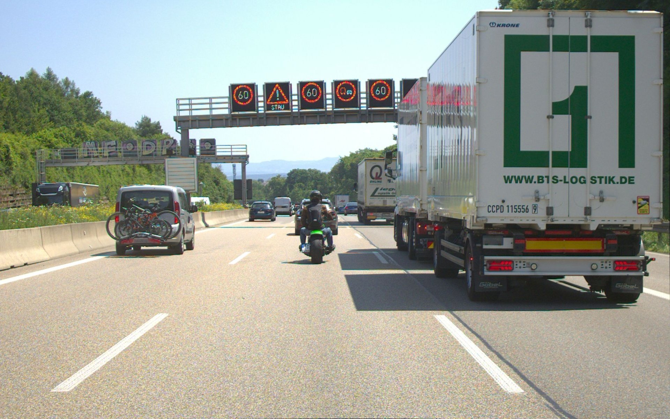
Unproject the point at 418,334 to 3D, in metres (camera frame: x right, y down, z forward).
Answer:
(0.92, 1.38, 12.87)

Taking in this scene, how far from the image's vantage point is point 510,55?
1553cm

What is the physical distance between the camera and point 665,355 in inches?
447

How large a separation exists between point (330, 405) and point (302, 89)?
57.9 metres

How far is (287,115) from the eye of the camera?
67.1 m

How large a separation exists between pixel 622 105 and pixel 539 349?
4974 mm

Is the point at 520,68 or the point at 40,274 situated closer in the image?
the point at 520,68

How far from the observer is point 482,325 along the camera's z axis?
13767mm

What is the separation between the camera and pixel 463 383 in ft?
31.7

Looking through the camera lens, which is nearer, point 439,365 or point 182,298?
point 439,365

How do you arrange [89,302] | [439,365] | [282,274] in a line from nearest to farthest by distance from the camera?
[439,365], [89,302], [282,274]

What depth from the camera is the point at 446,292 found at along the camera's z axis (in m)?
18.5

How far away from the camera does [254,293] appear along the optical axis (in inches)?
714

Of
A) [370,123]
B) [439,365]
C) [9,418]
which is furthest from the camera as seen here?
[370,123]

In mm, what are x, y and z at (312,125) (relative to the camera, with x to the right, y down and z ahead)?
(-1130, -4402, 66636)

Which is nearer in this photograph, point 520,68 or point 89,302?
point 520,68

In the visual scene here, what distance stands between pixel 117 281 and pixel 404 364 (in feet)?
35.4

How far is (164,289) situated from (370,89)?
159 feet

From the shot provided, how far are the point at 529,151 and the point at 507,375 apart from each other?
6.06 metres

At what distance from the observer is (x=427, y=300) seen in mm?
16890

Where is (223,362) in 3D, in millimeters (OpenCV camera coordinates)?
(-982, 1403, 10730)

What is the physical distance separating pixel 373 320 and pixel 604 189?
3.61 meters

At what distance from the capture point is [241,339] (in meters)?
12.4
